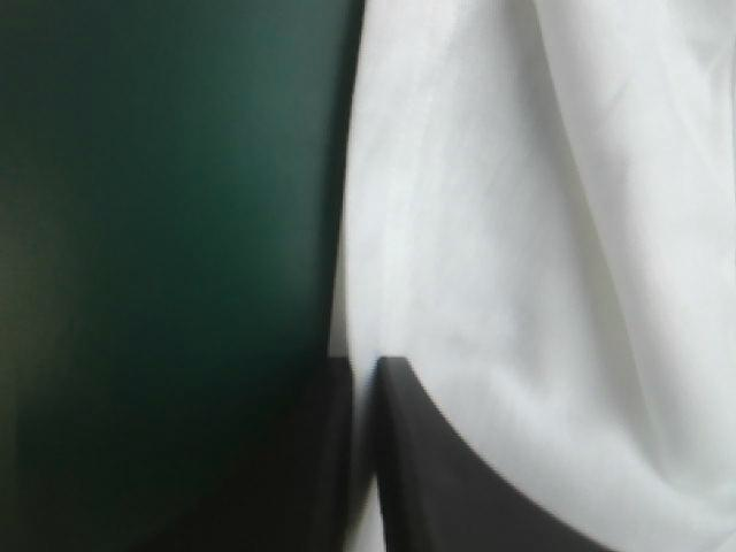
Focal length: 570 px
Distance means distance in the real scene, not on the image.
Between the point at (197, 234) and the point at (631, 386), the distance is 11.1 centimeters.
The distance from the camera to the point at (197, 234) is 12.0 centimeters.
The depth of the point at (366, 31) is 12.4 centimeters.
